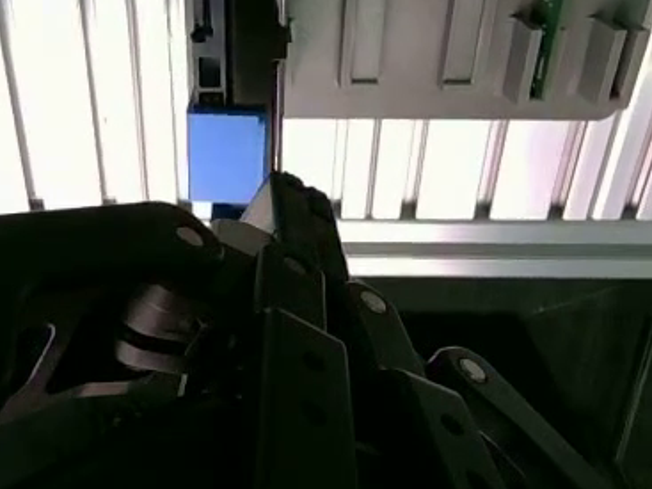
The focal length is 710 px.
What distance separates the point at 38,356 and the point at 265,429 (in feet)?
0.12

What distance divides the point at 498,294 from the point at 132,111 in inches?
45.65

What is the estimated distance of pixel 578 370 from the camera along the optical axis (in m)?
1.51

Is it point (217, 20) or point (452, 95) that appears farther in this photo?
point (452, 95)

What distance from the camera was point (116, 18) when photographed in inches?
12.57

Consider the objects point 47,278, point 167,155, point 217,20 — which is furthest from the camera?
point 167,155

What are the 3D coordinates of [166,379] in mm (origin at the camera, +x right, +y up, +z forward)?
(-25, -21, 108)

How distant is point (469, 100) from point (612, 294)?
119.9 cm

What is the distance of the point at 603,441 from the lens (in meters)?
1.57

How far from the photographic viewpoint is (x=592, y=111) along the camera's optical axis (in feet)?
1.17

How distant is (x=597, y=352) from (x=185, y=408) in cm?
153.4

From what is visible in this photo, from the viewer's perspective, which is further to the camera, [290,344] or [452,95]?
[452,95]

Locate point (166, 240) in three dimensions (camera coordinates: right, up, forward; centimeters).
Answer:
(-2.5, 0.1, 10.8)

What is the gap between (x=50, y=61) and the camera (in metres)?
0.33

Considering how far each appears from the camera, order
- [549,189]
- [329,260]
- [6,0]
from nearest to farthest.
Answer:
[329,260]
[6,0]
[549,189]

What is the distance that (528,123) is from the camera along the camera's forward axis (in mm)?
364

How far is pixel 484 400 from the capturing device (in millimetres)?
116

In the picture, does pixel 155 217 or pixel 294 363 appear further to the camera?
pixel 155 217

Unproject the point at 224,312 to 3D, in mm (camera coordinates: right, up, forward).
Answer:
(-17, -11, 113)

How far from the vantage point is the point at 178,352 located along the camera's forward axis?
0.367 ft

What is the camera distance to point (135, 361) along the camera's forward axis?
10.7cm

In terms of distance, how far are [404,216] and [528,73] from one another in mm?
101

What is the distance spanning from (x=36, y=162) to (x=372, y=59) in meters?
0.18
